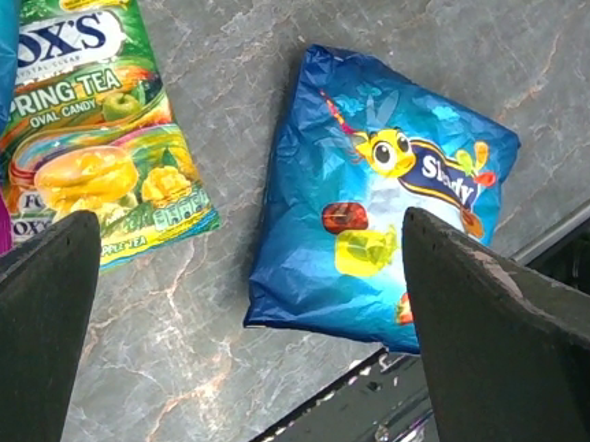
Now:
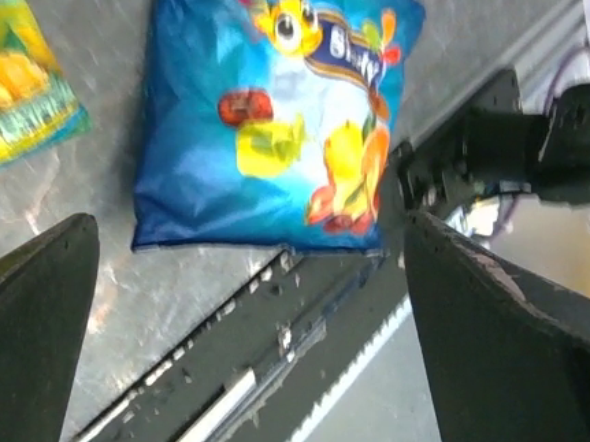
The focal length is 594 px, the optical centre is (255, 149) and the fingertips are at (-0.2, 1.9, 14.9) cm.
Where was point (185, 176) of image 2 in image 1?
[291, 269]
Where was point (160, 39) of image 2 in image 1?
[278, 159]
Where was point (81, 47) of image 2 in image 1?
[217, 163]
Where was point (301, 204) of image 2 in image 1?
[392, 303]
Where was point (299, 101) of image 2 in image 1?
[391, 214]
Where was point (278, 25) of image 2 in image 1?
[376, 150]
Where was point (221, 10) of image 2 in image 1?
[327, 137]
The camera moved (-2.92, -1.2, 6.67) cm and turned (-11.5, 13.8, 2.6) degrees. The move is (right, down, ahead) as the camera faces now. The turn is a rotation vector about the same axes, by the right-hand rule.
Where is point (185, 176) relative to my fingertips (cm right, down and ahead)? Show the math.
Same point in image 1: (291, 269)
Lens distortion: small
With the camera's turn undone = (291, 269) rotated by (11.5, -13.8, -2.6) degrees = (150, 150)
Disparity in x = 150 − 185 = -35 px
Pixels from centre = 150 − 255 = -105 px
Depth = (focal length × move right − pixels from centre × move ahead) / disparity = (594 × (-2.92) − (-105) × 6.67) / (-35) = (-1734.48 − (-700.35)) / (-35) = -1034.13 / (-35) = 29.5 cm
Right of the camera = (x − centre x) × depth / focal length = (185 − 255) × 29.5 / 594 = -3.5 cm
Down from the camera = (y − centre y) × depth / focal length = (176 − 149) × 29.5 / 594 = 1.3 cm
Offset = (right, down, depth) − fingertips = (-3.5, 1.3, 29.5) − (-0.2, 1.9, 14.9) = (-3.3, -0.6, 14.6) cm
Would closing now pinch that exact spot? no
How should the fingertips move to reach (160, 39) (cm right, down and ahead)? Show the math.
Same point in image 1: (278, 159)
Lens distortion: small
With the camera's turn undone = (278, 159) rotated by (11.5, -13.8, -2.6) degrees = (130, 39)
Disparity in x = 130 − 160 = -30 px
Pixels from centre = 130 − 255 = -125 px
Depth = (focal length × move right − pixels from centre × move ahead) / disparity = (594 × (-2.92) − (-125) × 6.67) / (-30) = (-1734.48 − (-833.75)) / (-30) = -900.73 / (-30) = 30.0 cm
Right of the camera = (x − centre x) × depth / focal length = (160 − 255) × 30.0 / 594 = -4.8 cm
Down from the camera = (y − centre y) × depth / focal length = (39 − 149) × 30.0 / 594 = -5.6 cm
Offset = (right, down, depth) − fingertips = (-4.8, -5.6, 30.0) − (-0.2, 1.9, 14.9) = (-4.6, -7.5, 15.1) cm
Would closing now pinch that exact spot? no
